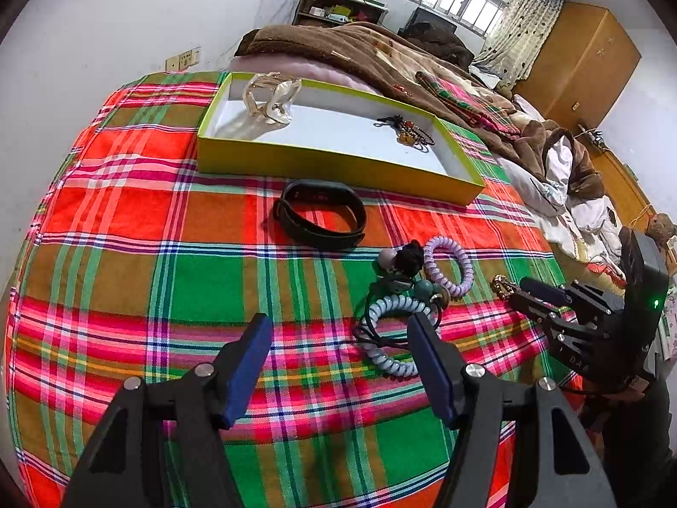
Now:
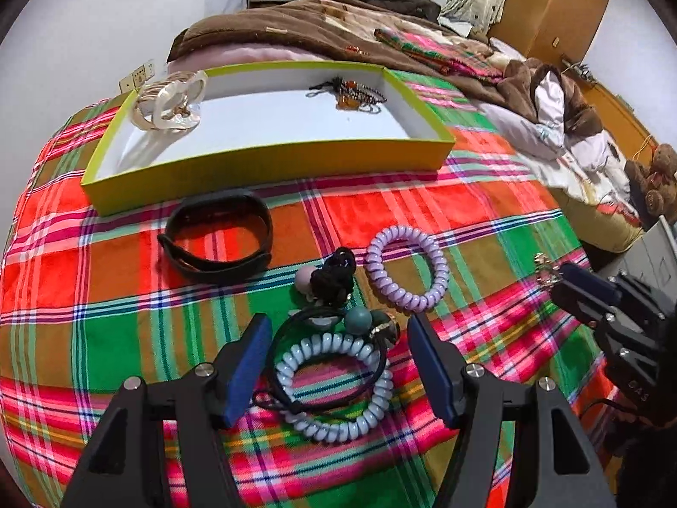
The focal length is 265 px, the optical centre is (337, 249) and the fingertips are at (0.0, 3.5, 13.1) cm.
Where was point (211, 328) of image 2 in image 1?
[314, 280]
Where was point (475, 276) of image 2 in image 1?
[488, 284]
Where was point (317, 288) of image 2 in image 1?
[400, 262]
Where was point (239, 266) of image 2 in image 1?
[345, 237]
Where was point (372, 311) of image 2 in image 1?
[433, 284]
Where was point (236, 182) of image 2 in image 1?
[329, 177]
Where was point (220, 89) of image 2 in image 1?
[306, 98]
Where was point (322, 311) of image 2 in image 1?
[401, 278]
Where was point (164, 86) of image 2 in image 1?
[280, 82]
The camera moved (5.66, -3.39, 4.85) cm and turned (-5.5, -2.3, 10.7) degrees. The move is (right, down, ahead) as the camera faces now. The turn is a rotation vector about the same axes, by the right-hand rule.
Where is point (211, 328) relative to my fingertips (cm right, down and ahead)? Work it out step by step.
Same point in image 1: (314, 280)
Lens distortion: too large to triangulate
Estimated depth ≈ 11.6 cm
Right of the camera ≈ -6.2 cm
Down from the camera ≈ 3.9 cm
Offset = (right, down, depth) - fingertips = (-6.2, 3.9, 11.6) - (0.0, 3.5, 13.1) = (-6.2, 0.4, -1.5) cm
Between the fingers? no
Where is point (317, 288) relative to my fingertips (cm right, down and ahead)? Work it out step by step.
Same point in image 1: (400, 262)
Lens distortion: small
With the camera's turn undone = (400, 262) rotated by (5.5, 2.3, -10.7) degrees = (410, 224)
Parallax in x = 410 - 317 = 93 px
Pixels from centre = 410 - 337 = 73 px
Depth = (focal length × move right - pixels from centre × move ahead) / parallax = (265 × 5.66 - 73 × 4.85) / 93 = (1499.9 - 354.05) / 93 = 1145.85 / 93 = 12.3 cm
Right of the camera = (x - centre x) × depth / focal length = (317 - 337) × 12.3 / 265 = -0.9 cm
Down from the camera = (y - centre y) × depth / focal length = (288 - 249) × 12.3 / 265 = 1.8 cm
Offset = (right, down, depth) - fingertips = (-0.9, 1.8, 12.3) - (0.0, 3.5, 13.1) = (-0.9, -1.7, -0.8) cm
Between the fingers? maybe
